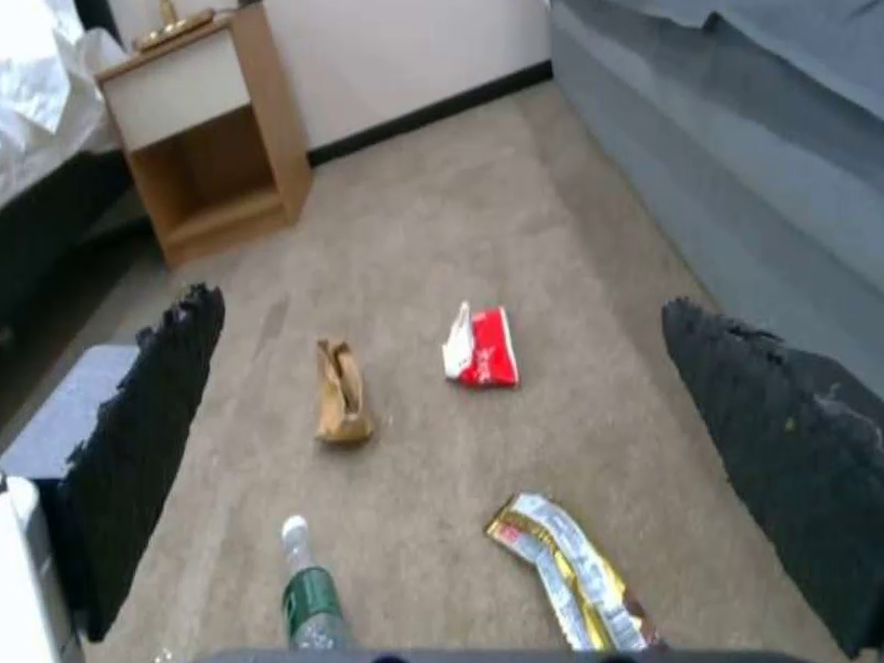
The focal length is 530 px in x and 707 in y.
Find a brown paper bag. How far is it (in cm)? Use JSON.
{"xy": [342, 408], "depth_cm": 74.0}
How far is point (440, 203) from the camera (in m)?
1.289
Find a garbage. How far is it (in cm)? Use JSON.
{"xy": [602, 618], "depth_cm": 47.8}
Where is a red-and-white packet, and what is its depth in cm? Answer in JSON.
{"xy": [480, 360], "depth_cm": 78.7}
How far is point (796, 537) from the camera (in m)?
0.086
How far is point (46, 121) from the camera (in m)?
1.156
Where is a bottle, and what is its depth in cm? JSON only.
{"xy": [314, 618], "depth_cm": 51.5}
